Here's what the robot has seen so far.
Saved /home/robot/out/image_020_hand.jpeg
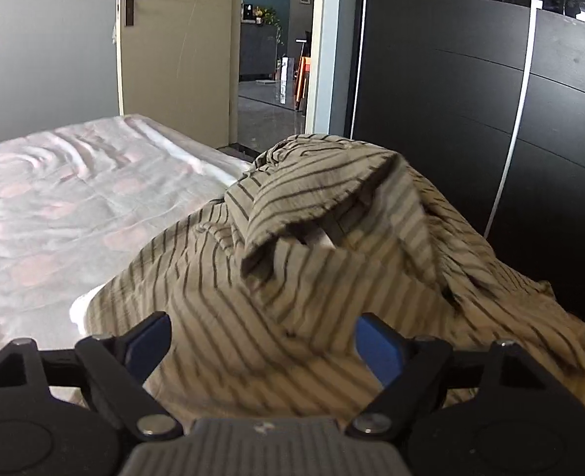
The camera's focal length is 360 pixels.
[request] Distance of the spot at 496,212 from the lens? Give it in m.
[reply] Its depth is about 1.29 metres.
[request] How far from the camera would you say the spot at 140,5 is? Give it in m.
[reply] Depth: 1.53 metres.
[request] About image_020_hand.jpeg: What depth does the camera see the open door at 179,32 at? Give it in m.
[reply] Around 1.77 metres.
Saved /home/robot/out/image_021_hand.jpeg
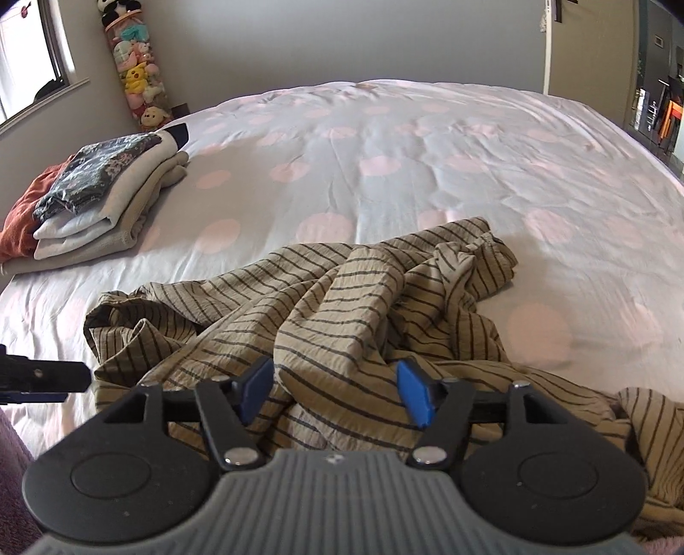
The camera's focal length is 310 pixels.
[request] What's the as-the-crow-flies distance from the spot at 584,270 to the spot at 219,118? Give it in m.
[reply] It comes to 1.03 metres.
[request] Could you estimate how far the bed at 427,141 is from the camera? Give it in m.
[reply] Approximately 0.55 metres.
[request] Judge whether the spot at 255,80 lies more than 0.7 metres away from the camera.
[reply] Yes.
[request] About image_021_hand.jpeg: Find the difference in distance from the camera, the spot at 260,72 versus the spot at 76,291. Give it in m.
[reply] The spot at 260,72 is 1.19 metres farther back.
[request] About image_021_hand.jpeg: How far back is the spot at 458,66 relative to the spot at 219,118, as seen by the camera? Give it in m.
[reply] by 0.52 metres
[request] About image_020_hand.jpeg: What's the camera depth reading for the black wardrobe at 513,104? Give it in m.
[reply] Estimated at 1.11 metres.
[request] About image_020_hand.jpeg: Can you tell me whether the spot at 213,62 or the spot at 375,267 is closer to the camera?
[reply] Should be the spot at 375,267.
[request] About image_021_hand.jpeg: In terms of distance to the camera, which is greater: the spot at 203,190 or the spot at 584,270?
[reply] The spot at 203,190, it's more distant.
